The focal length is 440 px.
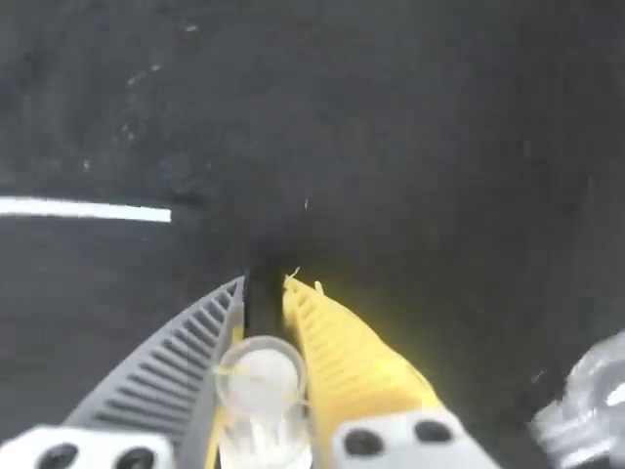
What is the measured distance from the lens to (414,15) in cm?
10.9

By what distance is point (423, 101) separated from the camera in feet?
0.389

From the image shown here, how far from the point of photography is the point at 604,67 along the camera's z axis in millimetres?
119

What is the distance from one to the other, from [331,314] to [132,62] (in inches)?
3.12

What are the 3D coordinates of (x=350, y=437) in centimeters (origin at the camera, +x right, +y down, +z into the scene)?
(0.8, 3.5, 7.5)

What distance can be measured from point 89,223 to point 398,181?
9.0cm

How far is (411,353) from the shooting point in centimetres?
15.8

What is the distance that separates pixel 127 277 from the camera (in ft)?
0.451

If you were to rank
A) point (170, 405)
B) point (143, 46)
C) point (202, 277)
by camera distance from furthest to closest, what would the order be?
point (202, 277), point (143, 46), point (170, 405)

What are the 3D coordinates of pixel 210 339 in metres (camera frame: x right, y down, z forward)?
(-0.021, 0.025, 0.102)

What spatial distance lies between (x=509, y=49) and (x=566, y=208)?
0.054 meters

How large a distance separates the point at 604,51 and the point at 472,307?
84mm

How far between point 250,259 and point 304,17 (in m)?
0.069

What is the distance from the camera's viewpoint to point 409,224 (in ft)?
0.443

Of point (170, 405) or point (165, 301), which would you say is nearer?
point (170, 405)

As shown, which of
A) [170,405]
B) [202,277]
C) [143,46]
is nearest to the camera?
[170,405]

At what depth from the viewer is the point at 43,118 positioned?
0.376 feet

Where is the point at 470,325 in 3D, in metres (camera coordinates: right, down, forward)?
(0.059, 0.034, 0.155)

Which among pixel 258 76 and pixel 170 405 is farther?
pixel 258 76

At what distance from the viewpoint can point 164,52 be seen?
109 mm

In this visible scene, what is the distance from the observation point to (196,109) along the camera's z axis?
0.380 ft

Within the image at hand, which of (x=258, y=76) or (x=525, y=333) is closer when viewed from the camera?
(x=258, y=76)

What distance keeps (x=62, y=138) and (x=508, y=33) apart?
0.388 feet
